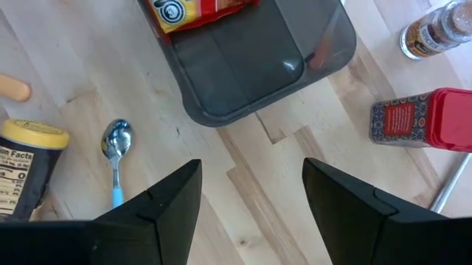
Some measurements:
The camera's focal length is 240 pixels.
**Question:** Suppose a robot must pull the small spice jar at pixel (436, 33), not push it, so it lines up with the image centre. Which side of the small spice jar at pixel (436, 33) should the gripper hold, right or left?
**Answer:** Left.

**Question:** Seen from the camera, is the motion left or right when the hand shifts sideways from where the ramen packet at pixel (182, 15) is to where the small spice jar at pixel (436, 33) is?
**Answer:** Right.

